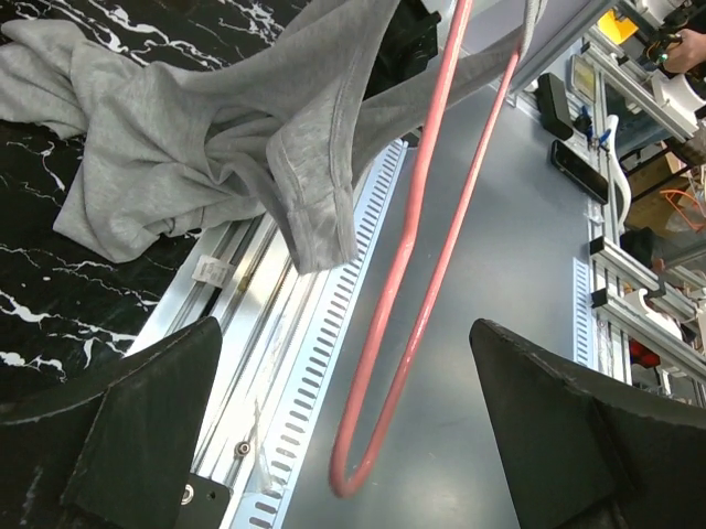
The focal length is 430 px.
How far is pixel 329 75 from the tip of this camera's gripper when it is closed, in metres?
0.205

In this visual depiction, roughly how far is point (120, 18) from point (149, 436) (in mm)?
536

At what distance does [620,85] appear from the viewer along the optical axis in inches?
45.06

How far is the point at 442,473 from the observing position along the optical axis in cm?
43.1

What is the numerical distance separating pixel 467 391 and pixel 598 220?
0.499m

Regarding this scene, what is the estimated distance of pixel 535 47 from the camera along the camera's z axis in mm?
778

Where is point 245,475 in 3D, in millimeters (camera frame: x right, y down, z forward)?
(-88, 168, 346)

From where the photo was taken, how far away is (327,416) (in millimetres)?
398

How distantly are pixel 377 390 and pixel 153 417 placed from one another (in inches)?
14.02

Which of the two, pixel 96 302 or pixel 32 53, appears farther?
pixel 32 53

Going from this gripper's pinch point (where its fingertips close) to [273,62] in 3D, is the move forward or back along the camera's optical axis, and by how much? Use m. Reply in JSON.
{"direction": "forward", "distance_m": 0.150}

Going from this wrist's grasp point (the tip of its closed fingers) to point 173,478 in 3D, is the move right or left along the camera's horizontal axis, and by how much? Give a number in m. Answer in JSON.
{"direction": "left", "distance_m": 0.044}

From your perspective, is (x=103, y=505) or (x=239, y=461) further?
(x=239, y=461)

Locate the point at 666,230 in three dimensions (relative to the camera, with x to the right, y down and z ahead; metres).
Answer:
(1.852, -0.224, 2.522)

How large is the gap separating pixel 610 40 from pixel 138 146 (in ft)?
4.383

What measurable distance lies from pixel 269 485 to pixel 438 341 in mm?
240

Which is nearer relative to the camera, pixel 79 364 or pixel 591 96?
pixel 79 364

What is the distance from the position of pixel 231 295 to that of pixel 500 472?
34.2 centimetres

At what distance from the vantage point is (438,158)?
0.636m

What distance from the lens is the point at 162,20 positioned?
0.499m

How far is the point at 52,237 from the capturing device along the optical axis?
0.351m

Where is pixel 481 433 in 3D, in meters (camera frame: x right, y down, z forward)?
(0.140, 0.183, 0.472)

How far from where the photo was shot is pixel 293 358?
0.406 m

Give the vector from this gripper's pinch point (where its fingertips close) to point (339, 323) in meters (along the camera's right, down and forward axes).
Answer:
(-0.014, 0.037, 0.295)

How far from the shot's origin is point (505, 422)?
0.387 feet

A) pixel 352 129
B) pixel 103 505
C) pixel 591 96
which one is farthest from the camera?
pixel 591 96

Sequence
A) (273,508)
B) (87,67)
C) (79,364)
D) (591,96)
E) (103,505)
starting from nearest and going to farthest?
(103,505) < (79,364) < (273,508) < (87,67) < (591,96)
